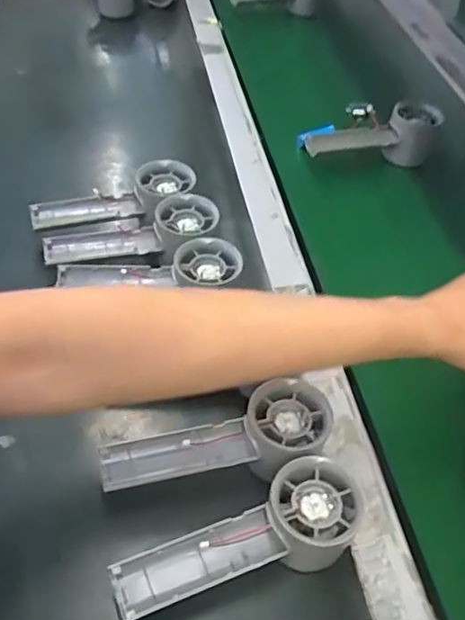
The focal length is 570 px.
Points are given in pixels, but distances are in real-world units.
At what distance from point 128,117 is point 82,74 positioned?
3.45 inches

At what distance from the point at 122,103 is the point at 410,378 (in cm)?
60.8

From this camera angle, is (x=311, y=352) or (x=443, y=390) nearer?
(x=311, y=352)

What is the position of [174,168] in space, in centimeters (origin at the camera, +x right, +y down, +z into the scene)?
(-5.7, -13.5, 55.7)

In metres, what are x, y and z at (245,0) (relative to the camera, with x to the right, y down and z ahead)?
(0.018, -0.478, 0.922)

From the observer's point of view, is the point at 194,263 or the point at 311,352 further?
the point at 194,263

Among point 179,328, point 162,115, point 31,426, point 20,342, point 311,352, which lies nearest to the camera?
point 20,342

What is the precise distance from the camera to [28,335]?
0.280 m

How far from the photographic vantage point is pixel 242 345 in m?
0.324

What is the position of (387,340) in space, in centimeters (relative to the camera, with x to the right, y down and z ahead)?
(9.6, 2.0, 35.8)

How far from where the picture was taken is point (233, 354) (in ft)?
1.066

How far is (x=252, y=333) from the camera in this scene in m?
0.326

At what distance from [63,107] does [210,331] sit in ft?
2.070

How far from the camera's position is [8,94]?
2.576ft

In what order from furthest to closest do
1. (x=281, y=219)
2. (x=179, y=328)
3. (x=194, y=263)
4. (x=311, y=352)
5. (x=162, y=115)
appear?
(x=162, y=115) → (x=281, y=219) → (x=194, y=263) → (x=311, y=352) → (x=179, y=328)

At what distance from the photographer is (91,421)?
0.422m

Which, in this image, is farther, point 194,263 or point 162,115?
point 162,115

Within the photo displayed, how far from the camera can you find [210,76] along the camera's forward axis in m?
0.793

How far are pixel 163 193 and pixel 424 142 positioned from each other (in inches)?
12.55

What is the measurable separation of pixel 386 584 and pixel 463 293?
19.4 centimetres

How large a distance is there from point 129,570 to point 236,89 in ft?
2.045

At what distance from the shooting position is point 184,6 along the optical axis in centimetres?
89.5

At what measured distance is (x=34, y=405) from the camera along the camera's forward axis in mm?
293
